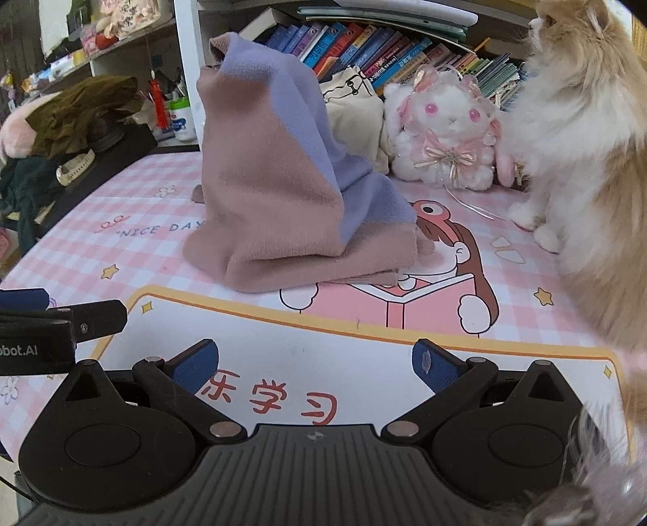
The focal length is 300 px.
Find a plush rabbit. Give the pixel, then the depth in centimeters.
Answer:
[445,134], 34.9 centimeters

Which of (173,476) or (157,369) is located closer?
(173,476)

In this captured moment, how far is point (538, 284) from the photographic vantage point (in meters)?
0.26

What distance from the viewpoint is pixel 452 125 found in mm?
337

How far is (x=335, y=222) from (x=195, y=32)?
46.4cm

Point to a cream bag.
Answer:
[352,117]

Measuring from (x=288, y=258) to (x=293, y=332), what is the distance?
6.5 centimetres

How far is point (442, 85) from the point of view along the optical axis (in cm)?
31.6

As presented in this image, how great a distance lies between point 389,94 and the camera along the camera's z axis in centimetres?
39.3

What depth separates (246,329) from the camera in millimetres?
242

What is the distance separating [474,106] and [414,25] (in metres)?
0.17

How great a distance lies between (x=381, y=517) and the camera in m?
0.03

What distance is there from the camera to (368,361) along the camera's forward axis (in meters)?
0.22

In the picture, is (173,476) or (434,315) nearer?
(173,476)

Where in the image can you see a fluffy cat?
(586, 154)

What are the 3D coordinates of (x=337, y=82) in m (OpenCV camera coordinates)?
(0.040, -0.325, 0.451)

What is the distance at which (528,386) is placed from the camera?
0.06 m

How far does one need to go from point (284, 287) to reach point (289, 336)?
0.158 ft

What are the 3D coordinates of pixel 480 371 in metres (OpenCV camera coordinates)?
(0.050, 0.030, 0.077)

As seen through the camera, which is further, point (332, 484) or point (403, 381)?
point (403, 381)
